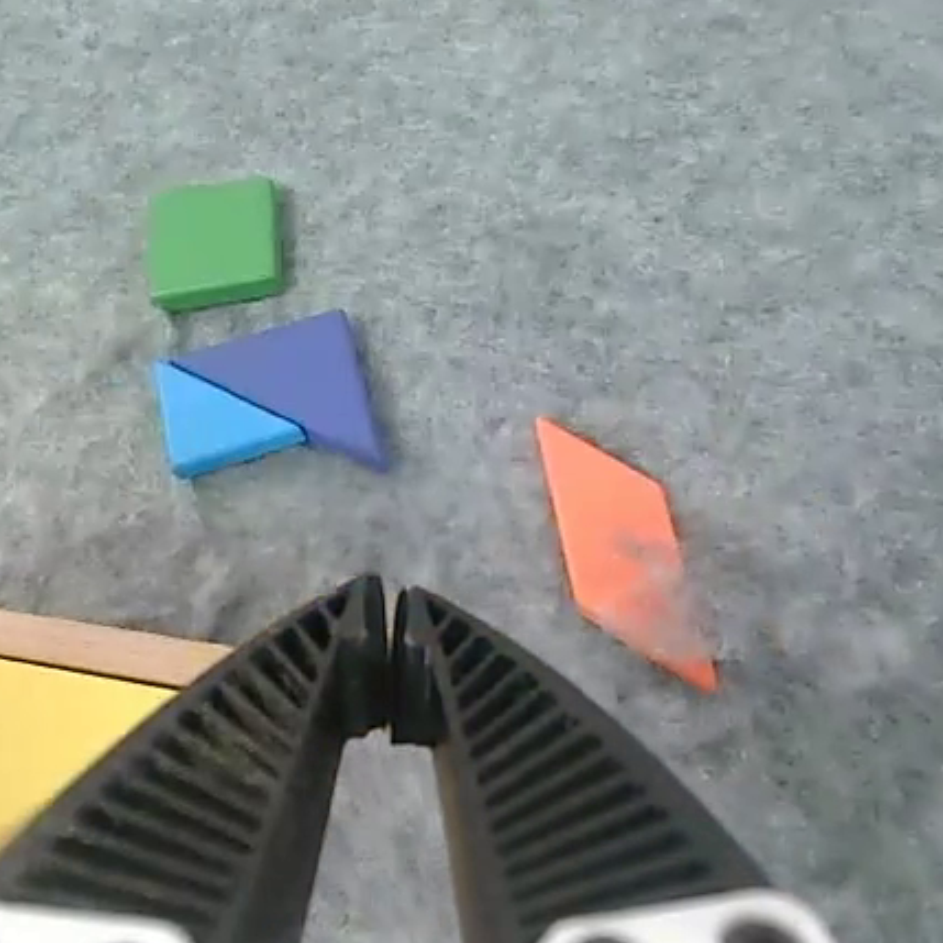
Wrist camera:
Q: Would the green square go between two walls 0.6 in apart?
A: no
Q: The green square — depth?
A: approximately 10.9 in
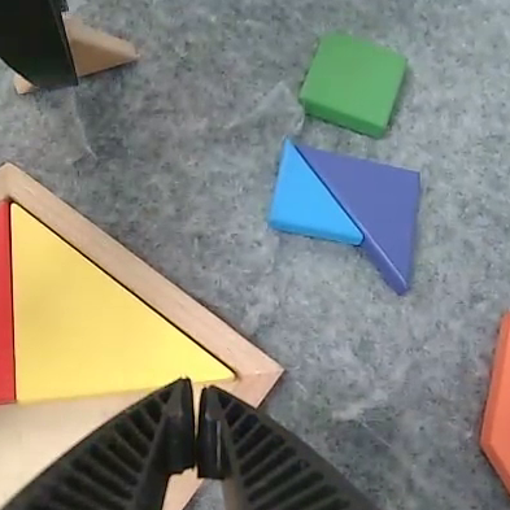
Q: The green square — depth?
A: approximately 9.1 in
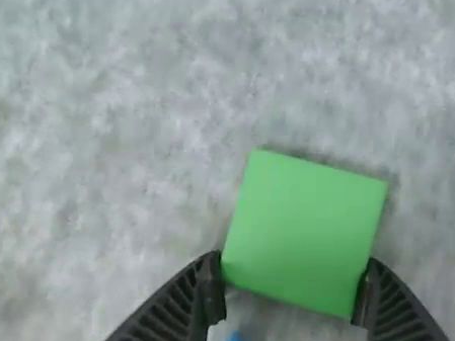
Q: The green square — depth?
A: approximately 4.5 in
